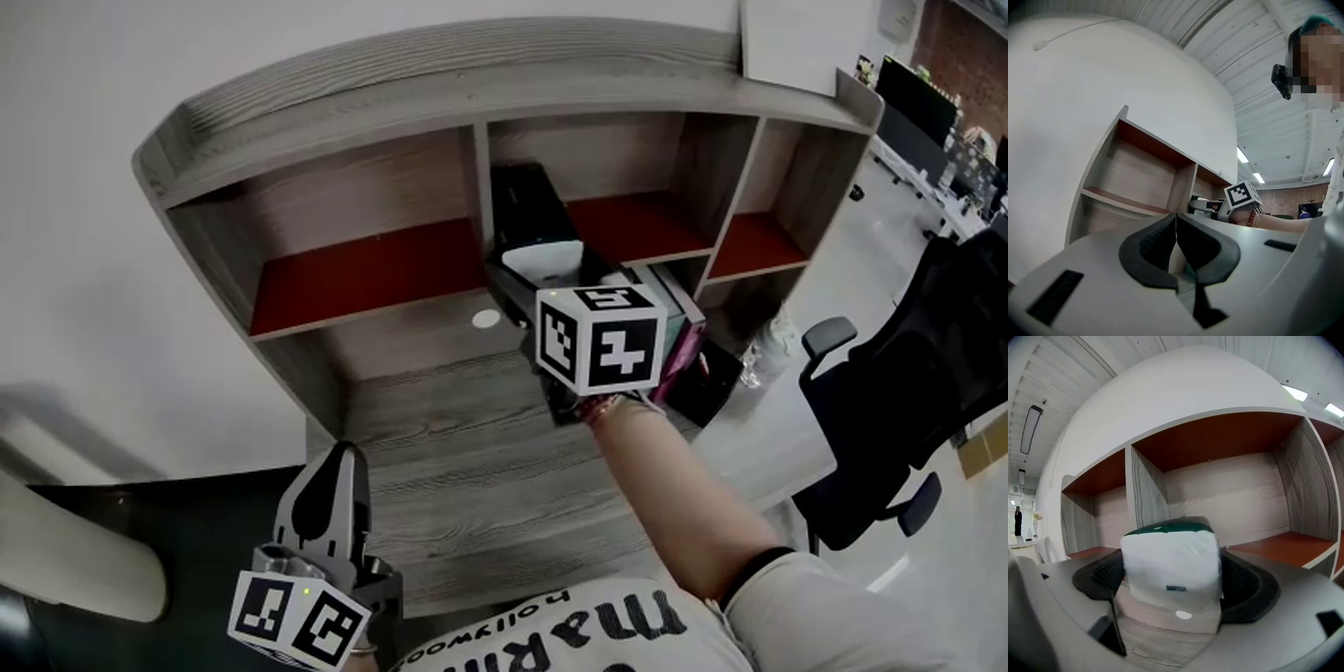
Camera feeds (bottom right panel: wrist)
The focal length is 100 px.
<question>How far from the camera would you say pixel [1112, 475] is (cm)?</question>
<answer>The z-distance from the camera to pixel [1112, 475] is 20.4 centimeters.</answer>
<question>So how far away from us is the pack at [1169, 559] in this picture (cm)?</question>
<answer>Seen from the camera, the pack at [1169, 559] lies at a depth of 6.9 centimeters.</answer>
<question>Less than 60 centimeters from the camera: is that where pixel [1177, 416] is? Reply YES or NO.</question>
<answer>YES.</answer>
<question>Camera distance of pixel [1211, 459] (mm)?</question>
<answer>From the viewpoint of this photo, pixel [1211, 459] is 212 millimeters away.</answer>
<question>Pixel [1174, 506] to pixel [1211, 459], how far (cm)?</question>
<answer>The actual distance between pixel [1174, 506] and pixel [1211, 459] is close to 14.2 centimeters.</answer>
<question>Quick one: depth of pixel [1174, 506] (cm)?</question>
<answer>From where the picture was taken, pixel [1174, 506] is about 23.9 centimeters away.</answer>
